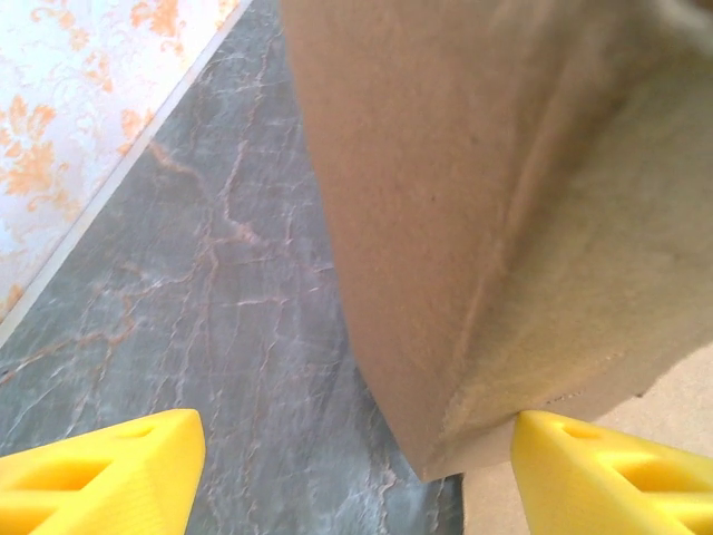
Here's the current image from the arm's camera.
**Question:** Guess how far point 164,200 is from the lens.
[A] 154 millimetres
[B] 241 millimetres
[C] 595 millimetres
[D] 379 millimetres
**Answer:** B

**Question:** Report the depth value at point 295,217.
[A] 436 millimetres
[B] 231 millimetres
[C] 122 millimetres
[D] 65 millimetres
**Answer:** B

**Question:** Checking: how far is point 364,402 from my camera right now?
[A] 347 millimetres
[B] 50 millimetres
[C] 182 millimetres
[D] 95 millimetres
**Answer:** C

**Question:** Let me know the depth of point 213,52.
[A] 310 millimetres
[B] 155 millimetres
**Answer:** A

